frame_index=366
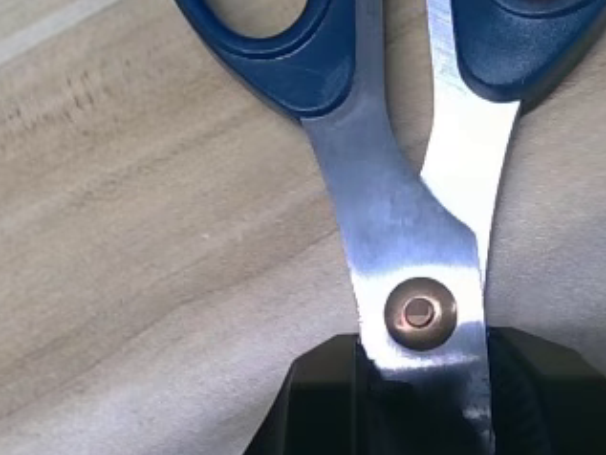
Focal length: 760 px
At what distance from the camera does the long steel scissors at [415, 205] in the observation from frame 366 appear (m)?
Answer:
0.100
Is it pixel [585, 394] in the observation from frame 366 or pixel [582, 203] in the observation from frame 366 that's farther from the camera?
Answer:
pixel [582, 203] in the observation from frame 366
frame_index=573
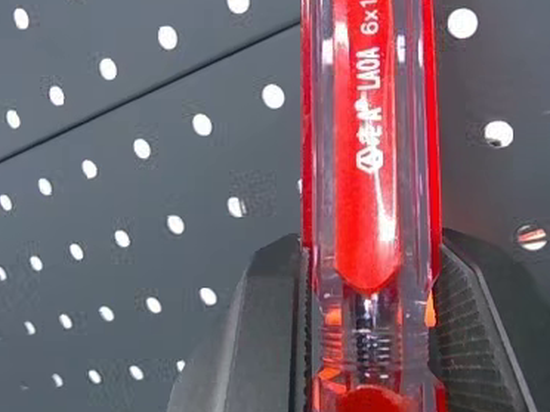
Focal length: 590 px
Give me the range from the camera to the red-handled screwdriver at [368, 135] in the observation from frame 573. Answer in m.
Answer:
0.086
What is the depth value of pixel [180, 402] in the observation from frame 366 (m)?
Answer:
0.111
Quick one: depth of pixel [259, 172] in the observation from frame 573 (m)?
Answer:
0.175
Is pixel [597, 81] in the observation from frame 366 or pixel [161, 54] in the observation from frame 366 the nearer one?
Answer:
pixel [597, 81] in the observation from frame 366
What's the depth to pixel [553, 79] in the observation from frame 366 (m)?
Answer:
0.101
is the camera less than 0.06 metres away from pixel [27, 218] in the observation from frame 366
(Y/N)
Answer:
N.
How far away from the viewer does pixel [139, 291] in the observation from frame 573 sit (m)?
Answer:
0.217
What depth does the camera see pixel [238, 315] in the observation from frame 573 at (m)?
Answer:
0.073
